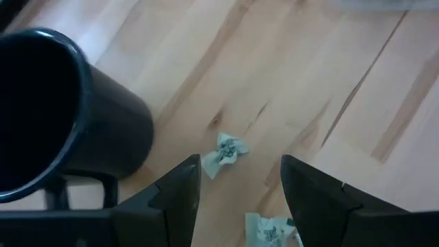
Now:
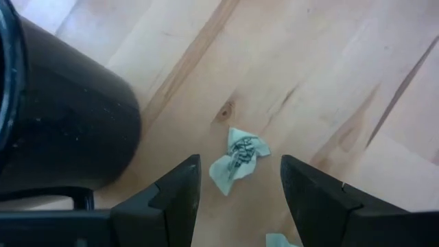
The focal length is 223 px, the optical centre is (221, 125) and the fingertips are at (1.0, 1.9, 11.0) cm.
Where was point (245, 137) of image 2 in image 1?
[229, 139]
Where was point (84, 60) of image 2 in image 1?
[117, 85]
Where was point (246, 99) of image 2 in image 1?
[231, 111]
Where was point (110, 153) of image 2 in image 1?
[131, 150]
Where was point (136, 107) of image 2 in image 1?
[150, 118]
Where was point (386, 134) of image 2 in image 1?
[337, 136]
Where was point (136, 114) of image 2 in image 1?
[150, 124]
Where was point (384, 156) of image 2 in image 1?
[335, 152]
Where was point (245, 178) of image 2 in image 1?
[229, 171]
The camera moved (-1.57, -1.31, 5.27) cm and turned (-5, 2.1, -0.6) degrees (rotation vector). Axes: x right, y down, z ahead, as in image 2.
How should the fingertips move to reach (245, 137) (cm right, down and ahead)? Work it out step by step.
Match in image 1: (229, 139)
Lens distortion: small
Without the rotation = (229, 139) rotated by (5, -2.1, 0.6) degrees = (221, 120)
Parallax in x = 221 - 245 = -24 px
Pixels from centre = 221 - 221 = 0 px
Depth = (focal length * move right - pixels from centre * move ahead) / parallax = (223 * (-1.57) - 0 * 5.27) / (-24) = (-350.11 - 0) / (-24) = -350.11 / (-24) = 14.6 cm
Right of the camera = (x - centre x) * depth / focal length = (245 - 221) * 14.6 / 223 = 1.6 cm
Down from the camera = (y - centre y) * depth / focal length = (137 - 125) * 14.6 / 223 = 0.8 cm
From the fingertips = (right, down, depth) - fingertips = (1.6, 0.8, 14.6) - (1.0, 1.9, 11.0) = (0.6, -1.1, 3.6) cm
If I closed now, would that point be between the fingertips? no
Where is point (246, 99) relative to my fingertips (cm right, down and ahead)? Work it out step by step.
Match in image 1: (231, 111)
Lens distortion: small
Without the rotation = (231, 111) rotated by (5, -2.1, 0.6) degrees = (223, 91)
Parallax in x = 223 - 246 = -23 px
Pixels from centre = 223 - 221 = 2 px
Depth = (focal length * move right - pixels from centre * move ahead) / parallax = (223 * (-1.57) - 2 * 5.27) / (-23) = (-350.11 - 10.54) / (-23) = -360.65 / (-23) = 15.7 cm
Right of the camera = (x - centre x) * depth / focal length = (246 - 221) * 15.7 / 223 = 1.8 cm
Down from the camera = (y - centre y) * depth / focal length = (99 - 125) * 15.7 / 223 = -1.8 cm
From the fingertips = (right, down, depth) - fingertips = (1.8, -1.8, 15.7) - (1.0, 1.9, 11.0) = (0.8, -3.7, 4.7) cm
If I closed now, would that point be between the fingertips? no
